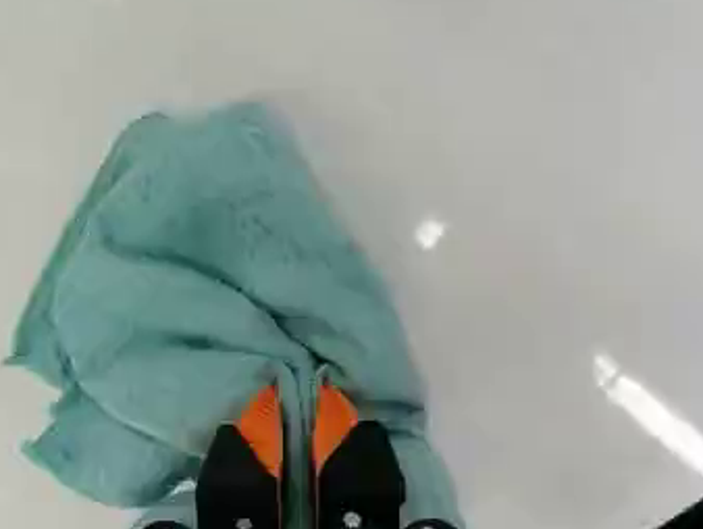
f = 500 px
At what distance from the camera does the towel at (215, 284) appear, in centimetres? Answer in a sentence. The towel at (215, 284) sits about 18.9 centimetres away.
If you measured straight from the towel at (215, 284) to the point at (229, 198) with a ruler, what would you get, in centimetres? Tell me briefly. 3.4 centimetres or so.
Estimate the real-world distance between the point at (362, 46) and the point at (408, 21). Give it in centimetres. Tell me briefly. Around 1.7 centimetres, point to point.
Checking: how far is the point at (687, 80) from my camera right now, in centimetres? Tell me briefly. 17.1 centimetres or so.
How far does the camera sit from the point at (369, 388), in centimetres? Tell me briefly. Somewhere near 18.3 centimetres.
